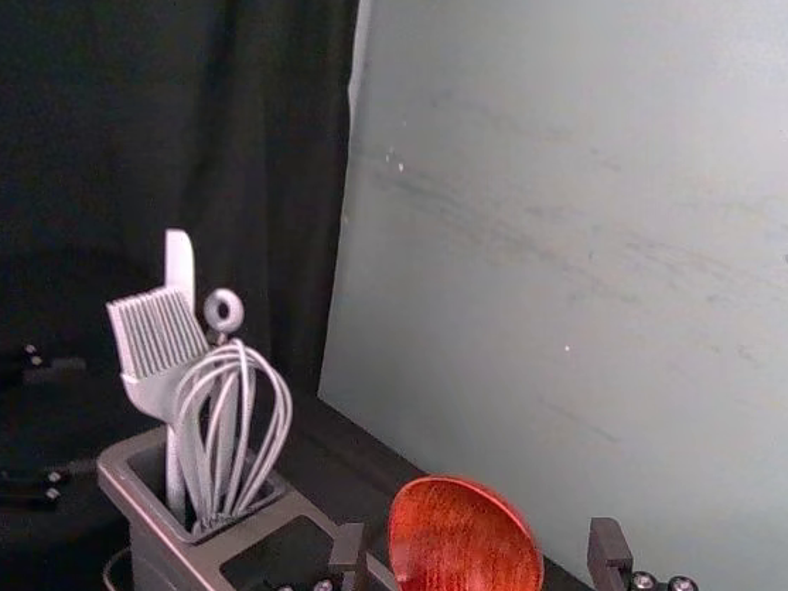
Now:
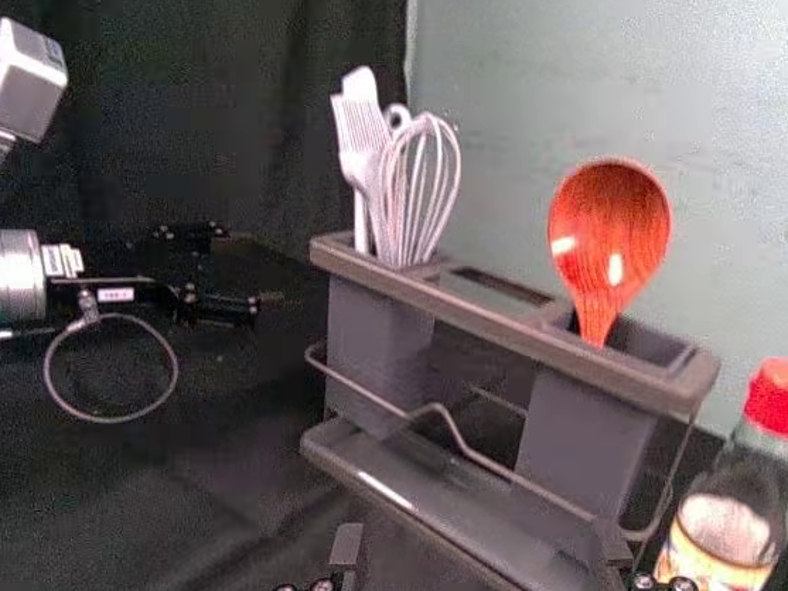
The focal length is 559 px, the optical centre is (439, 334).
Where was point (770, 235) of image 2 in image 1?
[723, 348]
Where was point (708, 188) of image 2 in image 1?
[663, 285]
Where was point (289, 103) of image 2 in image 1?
[209, 122]
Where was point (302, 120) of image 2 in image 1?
[224, 141]
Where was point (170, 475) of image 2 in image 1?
out of view
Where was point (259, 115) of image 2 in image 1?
[172, 133]
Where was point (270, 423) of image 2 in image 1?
out of view
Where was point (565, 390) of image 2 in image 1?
out of view
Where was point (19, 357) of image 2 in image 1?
out of view
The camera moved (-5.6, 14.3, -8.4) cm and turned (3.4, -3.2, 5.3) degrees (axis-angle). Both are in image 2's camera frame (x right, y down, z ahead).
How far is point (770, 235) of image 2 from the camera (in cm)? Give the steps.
Match in image 1: (723, 348)
Lens distortion: small
Corrected for the turn = (723, 348) rotated by (-3.4, 3.2, -5.3) degrees = (766, 354)
Parallax in y = 354 − 235 = 119 px
Pixels from centre = 354 − 334 = 20 px
Depth = (focal length × move down − pixels from centre × move ahead) / parallax = (559 × 14.3 − 20 × (-8.4)) / 119 = (7993.7 − (-168)) / 119 = 8161.7 / 119 = 68.6 cm
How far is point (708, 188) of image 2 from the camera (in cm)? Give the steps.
Match in image 1: (663, 285)
Lens distortion: small
Corrected for the turn = (663, 285) rotated by (-3.4, 3.2, -5.3) degrees = (695, 295)
Parallax in y = 295 − 188 = 107 px
Pixels from centre = 295 − 334 = -39 px
Depth = (focal length × move down − pixels from centre × move ahead) / parallax = (559 × 14.3 − (-39) × (-8.4)) / 107 = (7993.7 − 327.6) / 107 = 7666.1 / 107 = 71.6 cm
